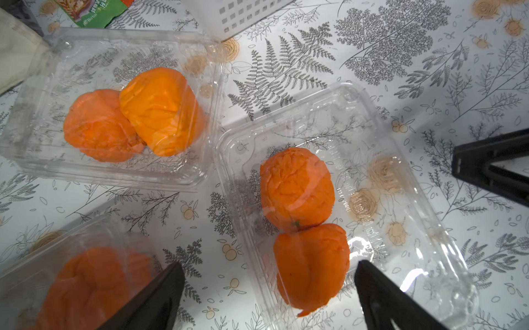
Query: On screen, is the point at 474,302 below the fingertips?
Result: yes
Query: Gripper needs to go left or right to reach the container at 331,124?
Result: right
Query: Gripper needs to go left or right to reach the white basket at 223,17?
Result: left
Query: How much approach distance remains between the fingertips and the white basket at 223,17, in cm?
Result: about 18.0 cm
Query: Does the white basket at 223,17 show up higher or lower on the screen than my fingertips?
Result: higher
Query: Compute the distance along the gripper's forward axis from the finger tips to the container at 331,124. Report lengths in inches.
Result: about 5.5 in
